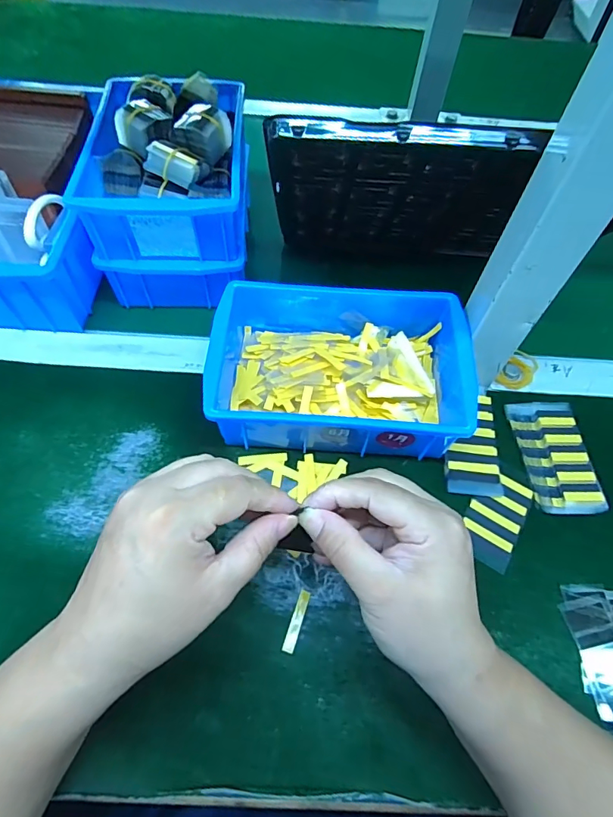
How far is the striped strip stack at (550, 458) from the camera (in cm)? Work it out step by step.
Opposite edges: (535, 402), (576, 515)
Actual span: about 10.0 cm
Span in the image = sqrt((576 - 535)^2 + (515 - 402)^2) = 120 px
Focal length: about 450 px
Depth = focal length * actual span / span in the image = 450 * 10.0 / 120 = 37.5 cm
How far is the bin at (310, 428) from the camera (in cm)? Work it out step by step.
Opposite edges: (204, 364), (478, 380)
Actual span: about 23.1 cm
Span in the image = sqrt((478 - 204)^2 + (380 - 364)^2) = 274 px
Depth = focal length * actual span / span in the image = 450 * 23.1 / 274 = 37.9 cm
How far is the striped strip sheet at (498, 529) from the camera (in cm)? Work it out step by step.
Opposite edges: (511, 478), (478, 561)
Actual span: about 6.9 cm
Span in the image = sqrt((511 - 478)^2 + (561 - 478)^2) = 89 px
Depth = focal length * actual span / span in the image = 450 * 6.9 / 89 = 34.9 cm
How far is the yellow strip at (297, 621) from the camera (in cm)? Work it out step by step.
Opposite edges: (306, 590), (286, 654)
Actual span: about 4.5 cm
Span in the image = sqrt((306 - 286)^2 + (654 - 590)^2) = 67 px
Depth = focal length * actual span / span in the image = 450 * 4.5 / 67 = 30.2 cm
